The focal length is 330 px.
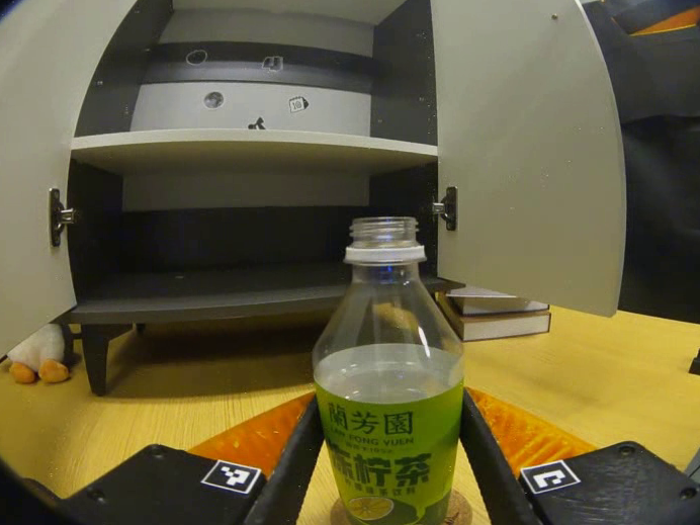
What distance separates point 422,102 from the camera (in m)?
0.43

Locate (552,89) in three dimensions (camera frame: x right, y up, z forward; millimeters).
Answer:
(186, 188, 220)

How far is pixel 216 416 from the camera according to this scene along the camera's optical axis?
0.974ft

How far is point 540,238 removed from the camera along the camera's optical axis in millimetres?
269

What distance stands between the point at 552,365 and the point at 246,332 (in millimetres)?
495

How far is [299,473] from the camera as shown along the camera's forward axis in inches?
3.52

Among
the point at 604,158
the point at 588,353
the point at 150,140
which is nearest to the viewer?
the point at 604,158

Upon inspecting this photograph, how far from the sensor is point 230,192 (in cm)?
53.0

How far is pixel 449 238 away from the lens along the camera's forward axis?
39.0 centimetres

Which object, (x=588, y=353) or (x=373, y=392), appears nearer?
(x=373, y=392)

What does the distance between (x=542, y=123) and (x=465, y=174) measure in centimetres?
12.4

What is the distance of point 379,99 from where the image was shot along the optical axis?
56.7 cm

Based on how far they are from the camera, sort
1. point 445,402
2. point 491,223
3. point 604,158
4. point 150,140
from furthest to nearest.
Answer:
point 491,223, point 150,140, point 604,158, point 445,402

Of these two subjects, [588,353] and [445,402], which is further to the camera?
[588,353]

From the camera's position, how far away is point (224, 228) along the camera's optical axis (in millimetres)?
537

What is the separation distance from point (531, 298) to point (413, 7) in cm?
61.0

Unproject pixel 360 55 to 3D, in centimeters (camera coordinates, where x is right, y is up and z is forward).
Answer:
(0.6, 51.7, 57.7)

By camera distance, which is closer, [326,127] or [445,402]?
[445,402]

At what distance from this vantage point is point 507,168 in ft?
0.96

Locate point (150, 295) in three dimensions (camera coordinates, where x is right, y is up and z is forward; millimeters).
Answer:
(-240, -46, 331)

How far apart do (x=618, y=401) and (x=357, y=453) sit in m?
0.35

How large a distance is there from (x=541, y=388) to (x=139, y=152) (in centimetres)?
56.7

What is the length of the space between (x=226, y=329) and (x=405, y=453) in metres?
0.52
